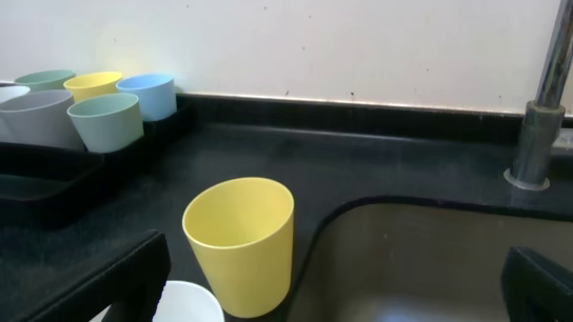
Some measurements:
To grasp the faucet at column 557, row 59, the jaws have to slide right.
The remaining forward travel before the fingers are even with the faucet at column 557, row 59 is 257 millimetres.
